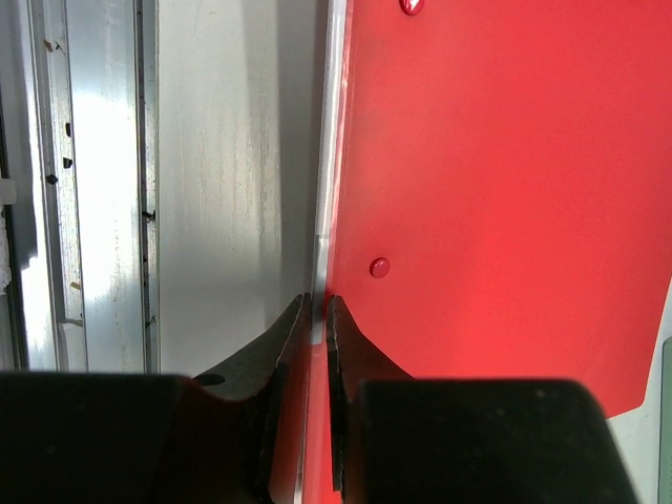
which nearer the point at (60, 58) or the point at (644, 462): The point at (60, 58).
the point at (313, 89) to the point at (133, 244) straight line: 8.4 cm.
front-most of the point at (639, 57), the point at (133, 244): The point at (133, 244).
